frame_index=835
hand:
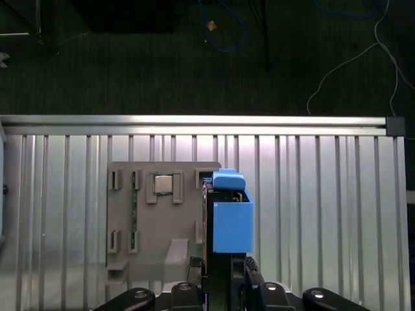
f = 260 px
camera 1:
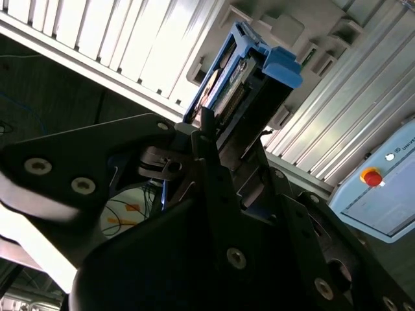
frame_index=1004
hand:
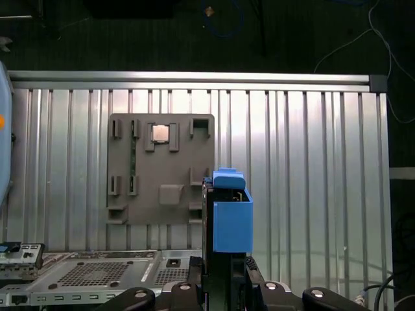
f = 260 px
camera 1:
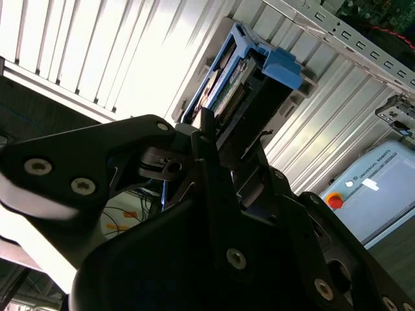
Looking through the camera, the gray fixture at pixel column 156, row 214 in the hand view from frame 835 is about 46.6 cm away.
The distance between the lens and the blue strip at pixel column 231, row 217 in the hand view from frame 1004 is 12.5 cm.
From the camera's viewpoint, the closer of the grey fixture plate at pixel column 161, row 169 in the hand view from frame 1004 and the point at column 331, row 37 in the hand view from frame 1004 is the grey fixture plate at pixel column 161, row 169 in the hand view from frame 1004.
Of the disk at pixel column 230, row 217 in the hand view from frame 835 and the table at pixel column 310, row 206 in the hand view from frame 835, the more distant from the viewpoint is the table.
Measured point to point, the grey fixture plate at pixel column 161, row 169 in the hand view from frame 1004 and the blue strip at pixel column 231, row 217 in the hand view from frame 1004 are 38.8 cm apart.
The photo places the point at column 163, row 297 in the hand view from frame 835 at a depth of 10.7 cm.
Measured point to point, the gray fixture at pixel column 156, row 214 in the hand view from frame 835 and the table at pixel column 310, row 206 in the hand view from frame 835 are 29.0 cm apart.
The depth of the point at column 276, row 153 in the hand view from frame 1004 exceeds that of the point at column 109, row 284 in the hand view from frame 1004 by 17.8 cm.
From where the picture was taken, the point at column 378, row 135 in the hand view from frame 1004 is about 53.1 cm away.
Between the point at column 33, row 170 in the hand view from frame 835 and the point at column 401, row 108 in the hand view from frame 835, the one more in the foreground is the point at column 33, row 170 in the hand view from frame 835.
